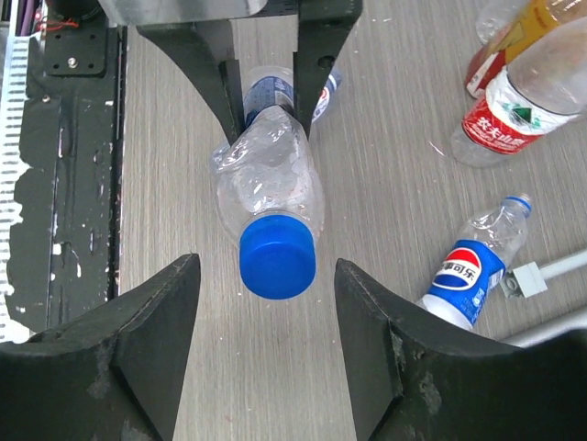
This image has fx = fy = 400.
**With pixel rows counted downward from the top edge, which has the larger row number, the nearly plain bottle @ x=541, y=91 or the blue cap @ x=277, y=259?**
The blue cap

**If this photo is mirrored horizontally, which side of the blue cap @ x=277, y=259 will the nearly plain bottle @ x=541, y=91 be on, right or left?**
Left

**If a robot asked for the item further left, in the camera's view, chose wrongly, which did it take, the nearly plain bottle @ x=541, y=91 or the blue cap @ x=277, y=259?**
The nearly plain bottle

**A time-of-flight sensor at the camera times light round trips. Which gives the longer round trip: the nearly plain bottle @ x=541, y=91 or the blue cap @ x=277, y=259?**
The nearly plain bottle

